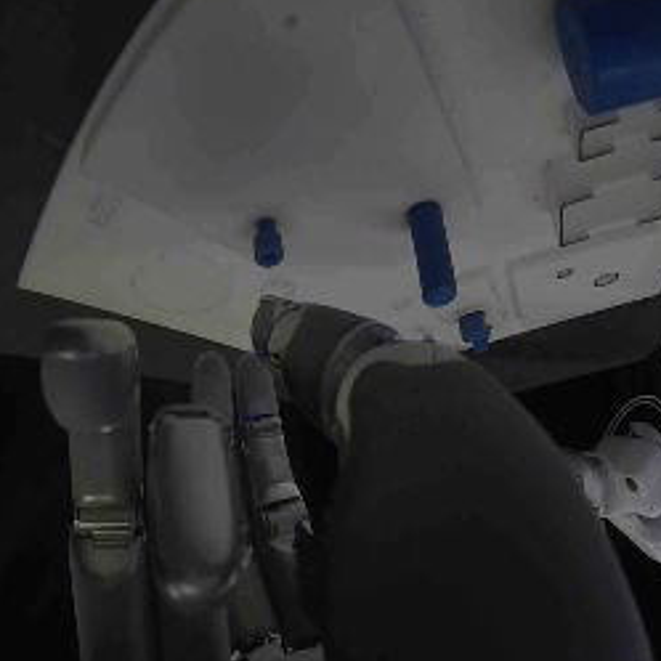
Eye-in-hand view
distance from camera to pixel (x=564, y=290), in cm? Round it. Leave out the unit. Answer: 27
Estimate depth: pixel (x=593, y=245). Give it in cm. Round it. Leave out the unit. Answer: 20
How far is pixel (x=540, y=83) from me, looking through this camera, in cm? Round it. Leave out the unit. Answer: 12
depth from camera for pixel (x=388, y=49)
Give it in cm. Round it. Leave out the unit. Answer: 10
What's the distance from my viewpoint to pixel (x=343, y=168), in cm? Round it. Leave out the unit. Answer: 14
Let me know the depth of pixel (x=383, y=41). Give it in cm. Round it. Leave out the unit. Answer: 9
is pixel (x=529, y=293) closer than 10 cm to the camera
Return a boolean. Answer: false
